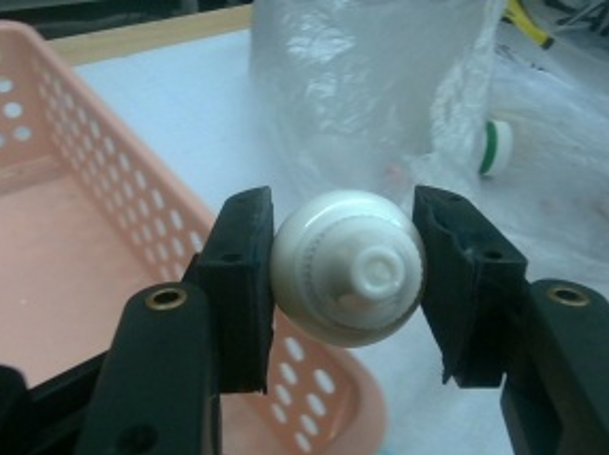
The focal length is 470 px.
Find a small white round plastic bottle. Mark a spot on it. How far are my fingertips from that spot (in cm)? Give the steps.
Where the fingertips would meet: at (339, 236), depth: about 10.8 cm
Small white round plastic bottle: at (349, 280), depth: about 8.1 cm
Ahead = object depth - fingertip depth = 8.1 - 10.8 = -2.7 cm
Right of the fingertips: about 0.1 cm
Down from the fingertips: about 0.9 cm
Distance = sqrt(ahead^2 + right^2 + down^2) = sqrt((-2.7)^2 + 0.1^2 + 0.9^2) = 2.8 cm
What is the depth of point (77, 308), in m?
0.230
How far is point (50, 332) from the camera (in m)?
0.219
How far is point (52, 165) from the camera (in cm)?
29.4
